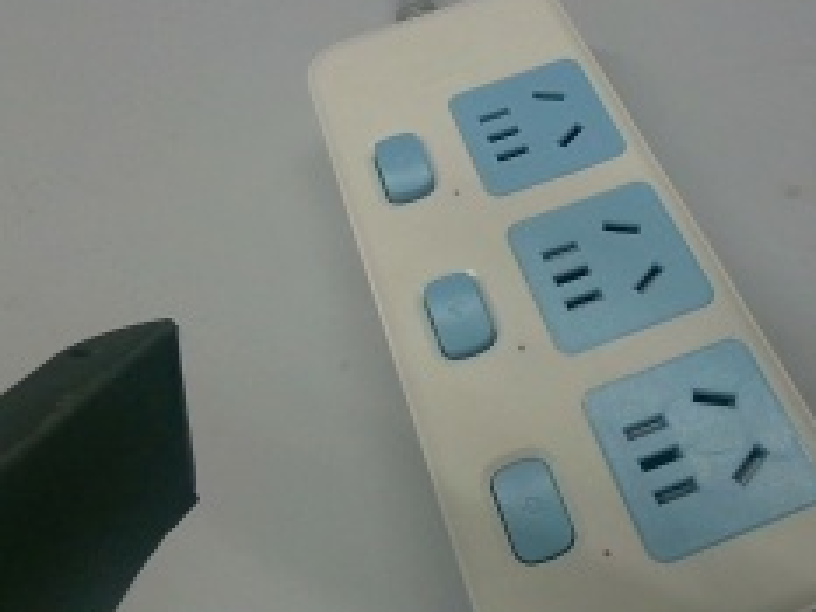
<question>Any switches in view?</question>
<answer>Yep.</answer>
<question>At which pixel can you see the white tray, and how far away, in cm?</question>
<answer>White tray not found.</answer>
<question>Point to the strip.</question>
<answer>(590,351)</answer>
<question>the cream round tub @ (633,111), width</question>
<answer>No cream round tub in this image.</answer>
